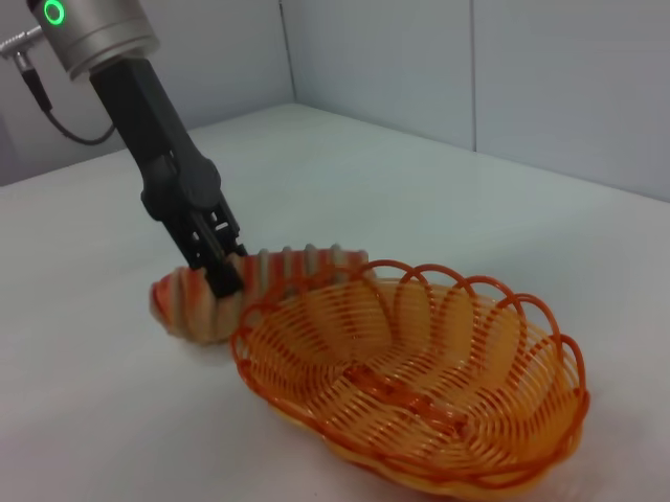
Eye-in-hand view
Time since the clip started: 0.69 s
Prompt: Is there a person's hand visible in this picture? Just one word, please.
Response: No

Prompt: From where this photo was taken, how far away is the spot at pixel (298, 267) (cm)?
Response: 40.3

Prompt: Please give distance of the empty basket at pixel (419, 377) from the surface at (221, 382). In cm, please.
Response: 12.2

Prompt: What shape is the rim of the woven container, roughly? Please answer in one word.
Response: Oval

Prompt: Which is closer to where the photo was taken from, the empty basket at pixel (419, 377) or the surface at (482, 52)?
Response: empty basket at pixel (419, 377)

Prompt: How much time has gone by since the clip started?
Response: 0.69 seconds

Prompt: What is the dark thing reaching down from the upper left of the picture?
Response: It is a robot arm's gripper.

